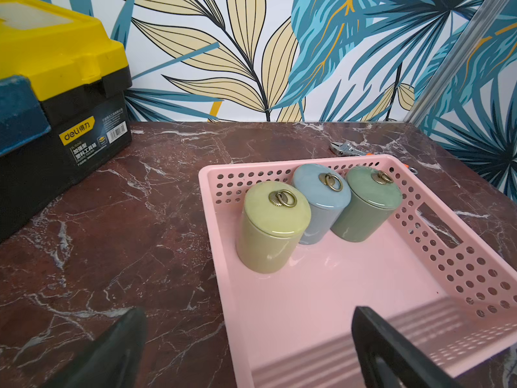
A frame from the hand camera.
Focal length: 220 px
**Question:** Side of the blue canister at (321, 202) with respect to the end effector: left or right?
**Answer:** right

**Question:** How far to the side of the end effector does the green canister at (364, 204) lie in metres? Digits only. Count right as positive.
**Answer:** 0.157

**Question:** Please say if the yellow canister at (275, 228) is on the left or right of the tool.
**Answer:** right

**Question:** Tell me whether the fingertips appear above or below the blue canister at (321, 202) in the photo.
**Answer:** below

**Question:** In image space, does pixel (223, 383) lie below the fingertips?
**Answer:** yes

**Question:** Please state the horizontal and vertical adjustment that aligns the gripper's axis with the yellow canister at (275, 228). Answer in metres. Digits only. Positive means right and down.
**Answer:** 0.028, 0.045

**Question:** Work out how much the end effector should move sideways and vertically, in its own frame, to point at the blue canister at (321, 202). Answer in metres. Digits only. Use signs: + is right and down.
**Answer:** 0.090, 0.042

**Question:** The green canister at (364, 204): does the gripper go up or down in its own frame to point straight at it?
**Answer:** down

